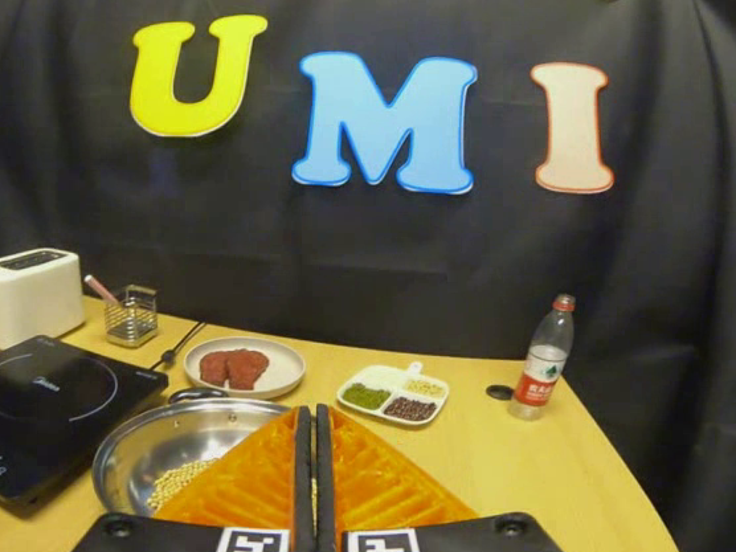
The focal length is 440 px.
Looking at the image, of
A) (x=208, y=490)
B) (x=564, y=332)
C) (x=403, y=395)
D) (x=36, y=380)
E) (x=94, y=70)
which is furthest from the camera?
(x=94, y=70)

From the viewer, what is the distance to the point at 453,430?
1.961ft

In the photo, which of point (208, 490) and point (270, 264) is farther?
point (270, 264)

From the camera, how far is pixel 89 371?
48.8 cm

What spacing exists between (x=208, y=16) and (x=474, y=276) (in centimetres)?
90.8

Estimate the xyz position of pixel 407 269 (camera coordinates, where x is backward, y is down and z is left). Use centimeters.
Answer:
(-87.1, -1.4, -8.0)

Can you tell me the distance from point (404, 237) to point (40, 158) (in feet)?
3.015

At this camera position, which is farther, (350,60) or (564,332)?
(350,60)

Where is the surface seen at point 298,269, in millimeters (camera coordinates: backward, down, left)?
(-889, -15, 146)

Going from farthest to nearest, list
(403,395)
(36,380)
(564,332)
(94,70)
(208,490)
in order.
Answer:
1. (94,70)
2. (403,395)
3. (564,332)
4. (36,380)
5. (208,490)

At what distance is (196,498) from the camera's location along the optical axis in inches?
3.48

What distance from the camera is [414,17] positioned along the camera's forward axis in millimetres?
754

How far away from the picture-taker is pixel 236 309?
91.8 cm

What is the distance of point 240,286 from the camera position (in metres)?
0.905

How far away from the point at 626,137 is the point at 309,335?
0.852m

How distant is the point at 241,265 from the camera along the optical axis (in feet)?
2.932

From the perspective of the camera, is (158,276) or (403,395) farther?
(158,276)

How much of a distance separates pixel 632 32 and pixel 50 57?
1457 millimetres

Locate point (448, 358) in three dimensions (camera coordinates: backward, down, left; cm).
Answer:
(-86.5, 19.5, -16.8)

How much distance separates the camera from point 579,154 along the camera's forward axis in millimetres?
776

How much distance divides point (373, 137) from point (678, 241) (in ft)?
2.409

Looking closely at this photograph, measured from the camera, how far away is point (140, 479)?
14.03 inches

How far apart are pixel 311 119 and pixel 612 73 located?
68.3 cm
